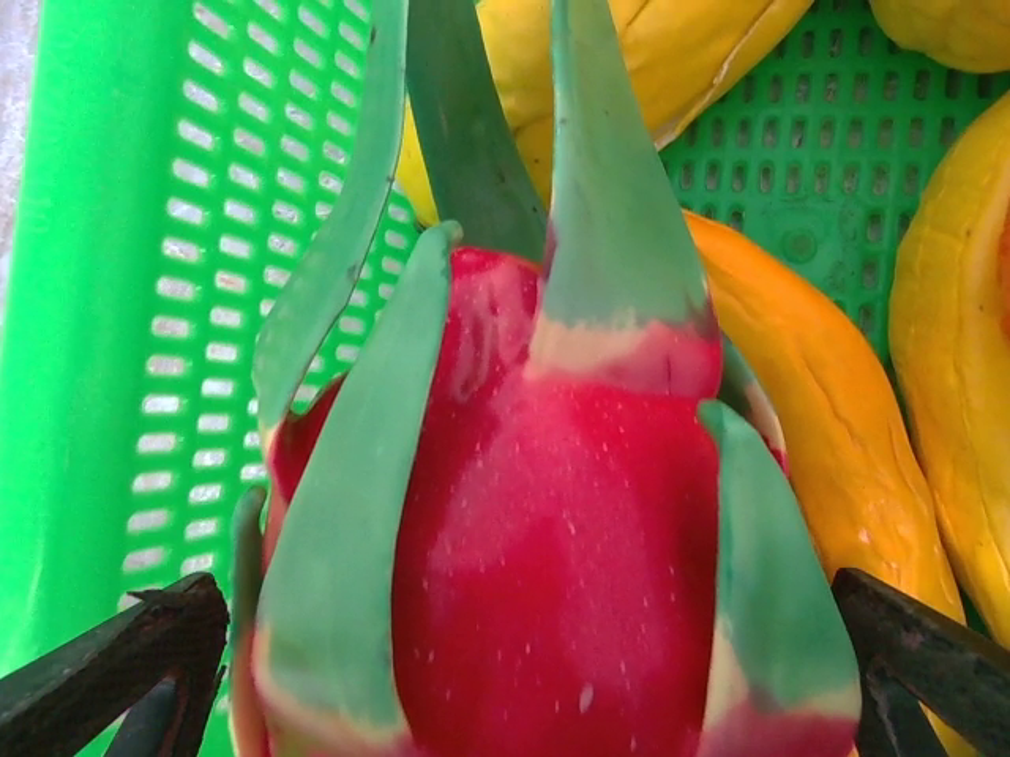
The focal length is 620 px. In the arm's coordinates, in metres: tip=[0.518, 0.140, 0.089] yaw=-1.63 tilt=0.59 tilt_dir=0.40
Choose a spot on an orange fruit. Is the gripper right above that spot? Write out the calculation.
Orange fruit: at (821, 426)
Spot straight below the gripper: (524, 604)
Gap right in the image ≈ 0.050 m
Gap up in the image ≈ 0.026 m
Image right, in the arm's axes = (cos(yaw), sin(yaw)) = (cos(-1.63), sin(-1.63)) = (-0.059, -0.998)
Image up, in the arm's axes = (-sin(yaw), cos(yaw)) = (0.998, -0.059)
Move = gap right × image right + gap up × image up = 0.050 × (-0.059, -0.998) + 0.026 × (0.998, -0.059) = (0.023, -0.051) m
Goal = tip + move = (0.518, 0.140) + (0.023, -0.051) = (0.541, 0.089) m
Distance to move = √(0.023² + (-0.051)²) = 0.056 m
Lined up (within 0.02 m)? 0.056 ≥ 0.02, so no
